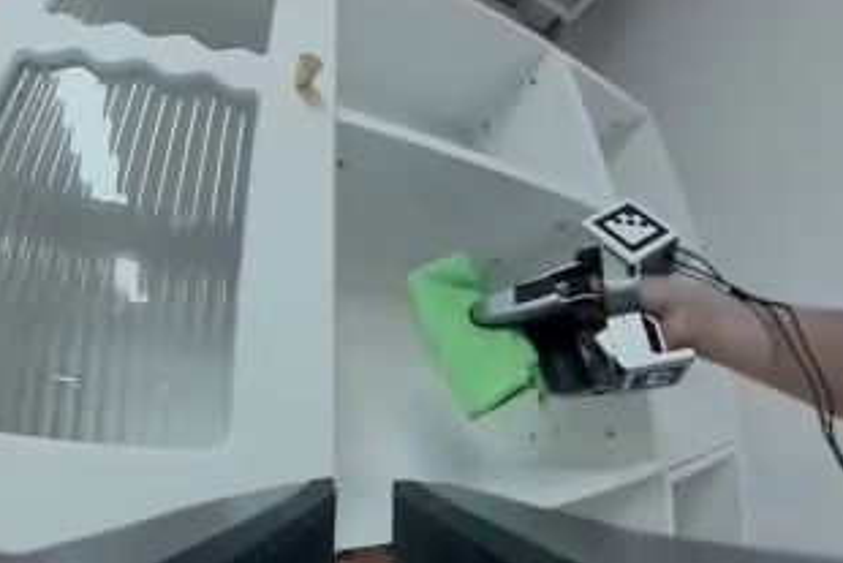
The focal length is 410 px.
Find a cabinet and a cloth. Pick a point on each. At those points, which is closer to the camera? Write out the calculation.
Cabinet: pixel (390, 213), depth: about 47.7 cm
Cloth: pixel (471, 335), depth: about 36.2 cm
Comparison: 36.2 < 47.7
Answer: cloth
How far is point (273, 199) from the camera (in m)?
0.261
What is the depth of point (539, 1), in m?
1.094
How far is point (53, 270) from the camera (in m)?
0.197
